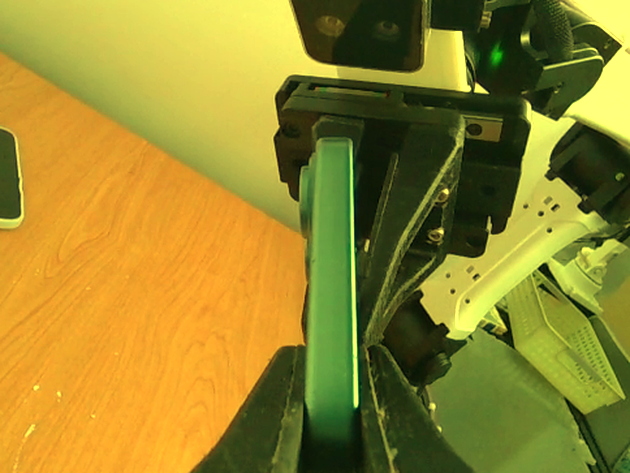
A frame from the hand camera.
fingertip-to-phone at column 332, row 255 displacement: Right: 0.0 inches, up: 1.0 inches, forward: 0.1 inches.
